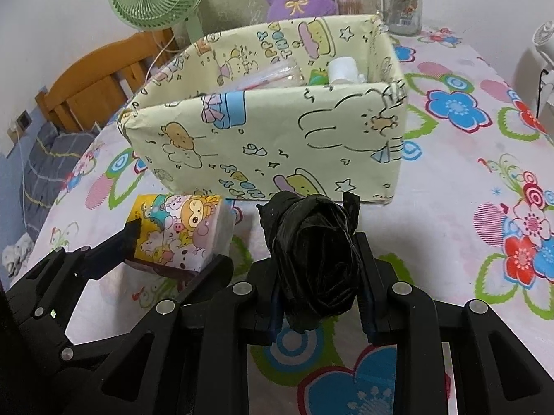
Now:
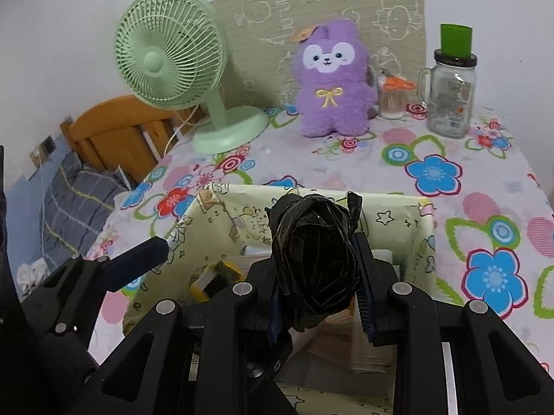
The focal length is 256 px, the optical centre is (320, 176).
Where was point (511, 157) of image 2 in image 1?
[461, 47]
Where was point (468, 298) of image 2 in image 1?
[435, 115]
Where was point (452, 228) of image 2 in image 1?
[410, 78]
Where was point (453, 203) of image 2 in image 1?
[409, 66]
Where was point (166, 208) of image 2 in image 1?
hidden
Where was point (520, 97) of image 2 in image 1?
[470, 15]
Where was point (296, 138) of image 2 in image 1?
hidden
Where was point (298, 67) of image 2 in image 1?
out of view
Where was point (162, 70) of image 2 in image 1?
out of view
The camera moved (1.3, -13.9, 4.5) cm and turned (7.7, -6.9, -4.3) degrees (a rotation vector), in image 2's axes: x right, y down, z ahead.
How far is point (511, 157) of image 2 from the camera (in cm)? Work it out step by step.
Same point in image 1: (461, 47)
Lens distortion: too large to triangulate
Depth ≈ 33.2 cm
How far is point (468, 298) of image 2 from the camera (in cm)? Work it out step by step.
Same point in image 1: (435, 115)
Lens distortion: too large to triangulate
Depth ≈ 19.3 cm
